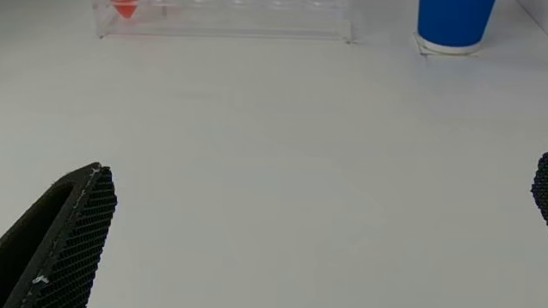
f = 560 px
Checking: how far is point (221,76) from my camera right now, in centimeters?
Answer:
I'd say 46.6cm.
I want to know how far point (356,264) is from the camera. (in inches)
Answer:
Maybe 11.5in.
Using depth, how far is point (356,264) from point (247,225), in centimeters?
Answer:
approx 6.6cm
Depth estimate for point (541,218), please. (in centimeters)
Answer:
Roughly 32.3cm.
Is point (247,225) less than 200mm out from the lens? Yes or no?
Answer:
No
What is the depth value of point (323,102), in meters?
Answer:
That's 0.433m.
